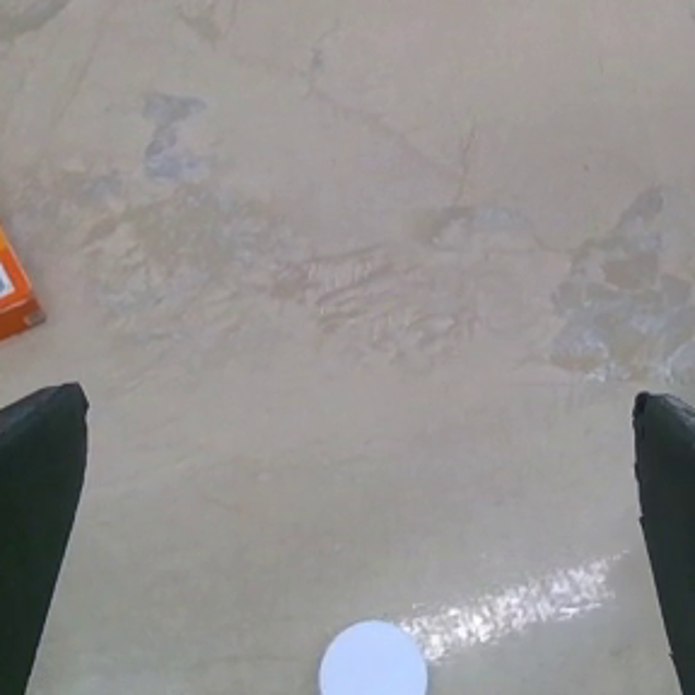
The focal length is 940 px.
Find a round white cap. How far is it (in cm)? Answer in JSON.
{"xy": [375, 674], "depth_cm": 33.2}
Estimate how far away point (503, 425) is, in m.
0.40
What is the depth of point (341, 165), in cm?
46.7
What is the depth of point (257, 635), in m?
0.35
